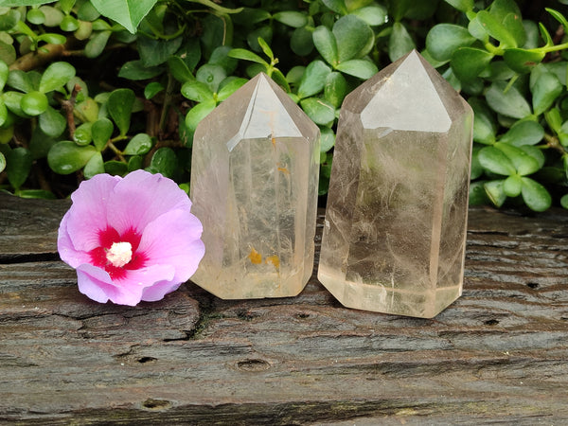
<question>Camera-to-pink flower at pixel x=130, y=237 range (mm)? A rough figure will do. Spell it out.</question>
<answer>Five hundred nine millimetres</answer>
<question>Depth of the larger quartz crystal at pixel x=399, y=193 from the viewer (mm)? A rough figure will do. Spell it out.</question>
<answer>Four hundred ninety millimetres</answer>
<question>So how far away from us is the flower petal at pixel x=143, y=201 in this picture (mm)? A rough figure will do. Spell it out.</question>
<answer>Five hundred three millimetres</answer>
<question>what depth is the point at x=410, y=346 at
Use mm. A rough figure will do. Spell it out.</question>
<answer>Four hundred seventy-eight millimetres</answer>
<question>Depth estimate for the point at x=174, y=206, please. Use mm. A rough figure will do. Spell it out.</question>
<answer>Five hundred two millimetres</answer>
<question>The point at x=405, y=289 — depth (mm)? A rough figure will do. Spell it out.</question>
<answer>Five hundred one millimetres</answer>
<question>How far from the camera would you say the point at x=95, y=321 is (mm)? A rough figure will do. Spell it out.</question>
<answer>Four hundred eighty millimetres</answer>
